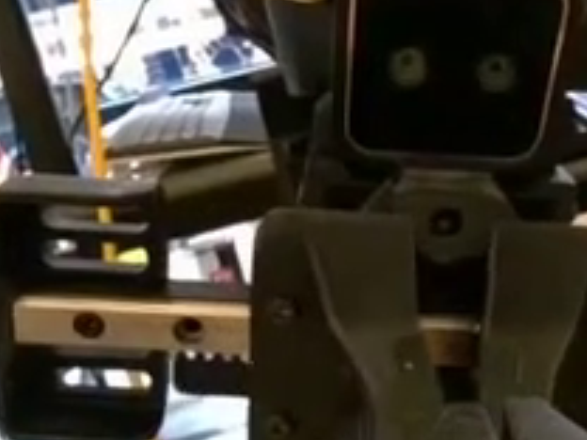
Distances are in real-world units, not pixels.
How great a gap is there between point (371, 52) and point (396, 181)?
0.028m

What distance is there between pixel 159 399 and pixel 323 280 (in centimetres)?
5.9

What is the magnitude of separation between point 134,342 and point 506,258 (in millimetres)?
78

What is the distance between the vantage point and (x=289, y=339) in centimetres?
17.4

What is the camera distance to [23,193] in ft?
0.616

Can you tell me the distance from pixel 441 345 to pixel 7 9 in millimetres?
874

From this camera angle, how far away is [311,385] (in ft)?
0.575

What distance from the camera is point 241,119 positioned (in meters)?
1.061

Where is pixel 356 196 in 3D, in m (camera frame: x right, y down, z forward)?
(0.014, -0.005, 0.203)

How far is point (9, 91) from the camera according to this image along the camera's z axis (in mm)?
988

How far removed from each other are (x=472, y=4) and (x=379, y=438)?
0.092 meters

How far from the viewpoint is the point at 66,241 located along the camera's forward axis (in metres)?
0.195

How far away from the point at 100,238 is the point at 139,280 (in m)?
0.012

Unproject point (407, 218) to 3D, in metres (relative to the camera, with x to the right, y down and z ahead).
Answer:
(0.022, 0.000, 0.173)

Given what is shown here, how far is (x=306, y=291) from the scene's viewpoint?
0.173m

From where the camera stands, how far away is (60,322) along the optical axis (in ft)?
0.630

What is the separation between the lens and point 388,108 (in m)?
0.198

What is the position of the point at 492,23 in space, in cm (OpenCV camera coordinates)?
(4.1, -4.0, 18.6)
